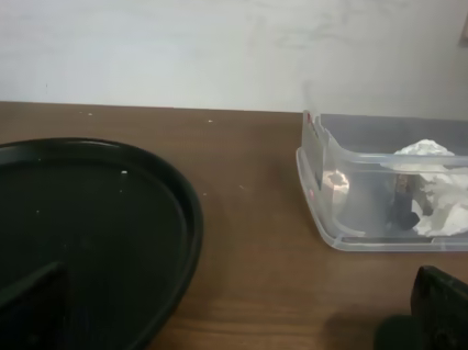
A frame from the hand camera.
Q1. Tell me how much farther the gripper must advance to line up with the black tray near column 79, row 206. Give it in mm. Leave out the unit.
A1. 242

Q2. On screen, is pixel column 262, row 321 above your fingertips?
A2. no

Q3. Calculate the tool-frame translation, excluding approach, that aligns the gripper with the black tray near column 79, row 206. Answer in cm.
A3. 17.1 left / 13.7 down

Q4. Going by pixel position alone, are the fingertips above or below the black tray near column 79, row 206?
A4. below

